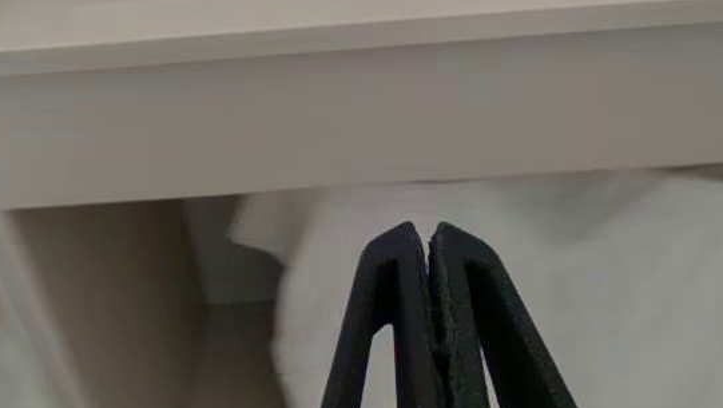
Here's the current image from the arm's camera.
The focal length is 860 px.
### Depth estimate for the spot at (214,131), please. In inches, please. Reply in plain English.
About 19.5 inches from the camera.

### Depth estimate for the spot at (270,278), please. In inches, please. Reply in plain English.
About 39.7 inches from the camera.

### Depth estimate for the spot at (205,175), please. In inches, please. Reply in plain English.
About 20.2 inches from the camera.

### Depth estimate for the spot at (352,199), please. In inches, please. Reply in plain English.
About 25.6 inches from the camera.

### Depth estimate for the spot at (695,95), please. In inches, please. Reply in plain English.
About 18.8 inches from the camera.

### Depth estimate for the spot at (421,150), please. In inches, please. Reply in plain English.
About 19.7 inches from the camera.

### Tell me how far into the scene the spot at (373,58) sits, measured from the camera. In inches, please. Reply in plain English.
Roughly 18.3 inches from the viewpoint.

